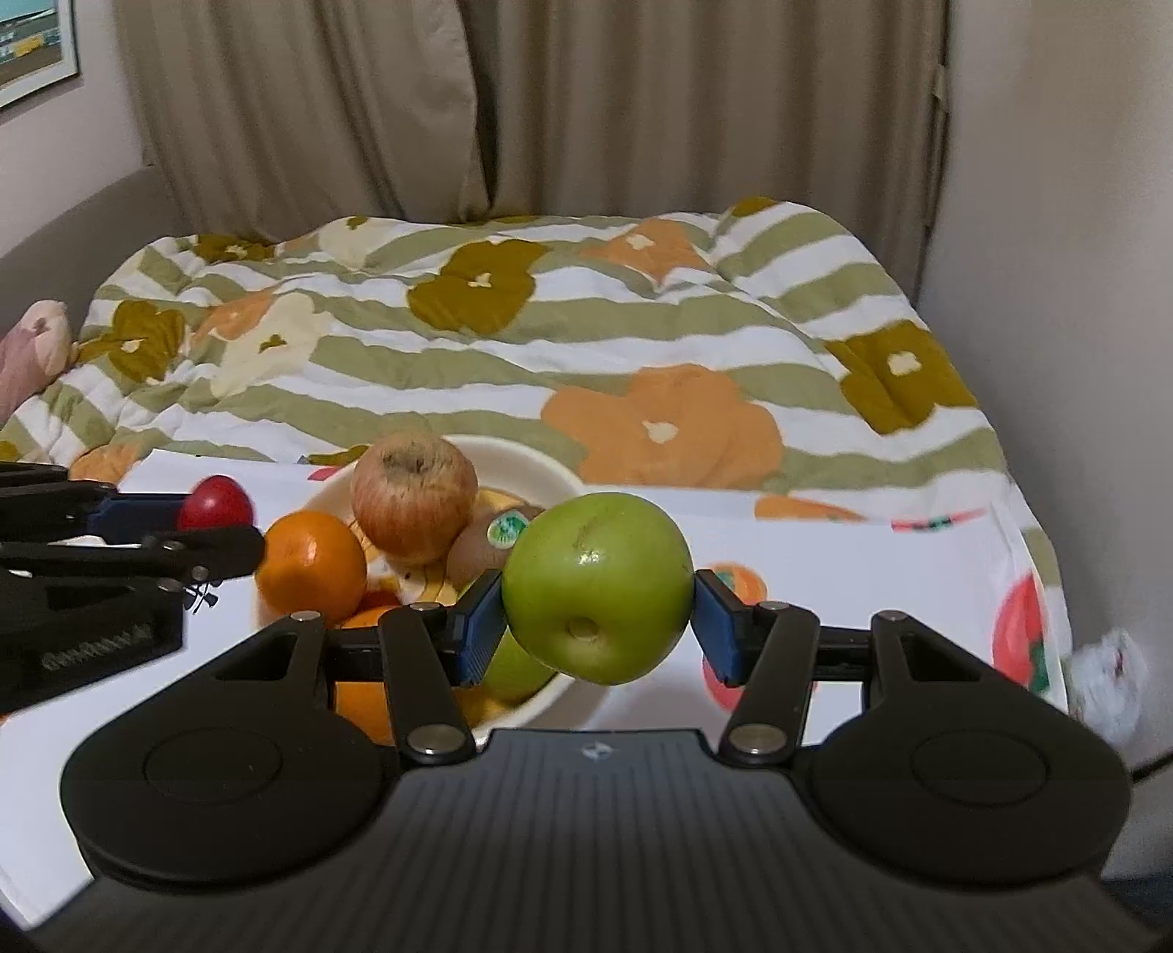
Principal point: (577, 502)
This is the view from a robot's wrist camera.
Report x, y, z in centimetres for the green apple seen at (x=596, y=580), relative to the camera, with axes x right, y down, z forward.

(0.1, 2.8, 11.5)

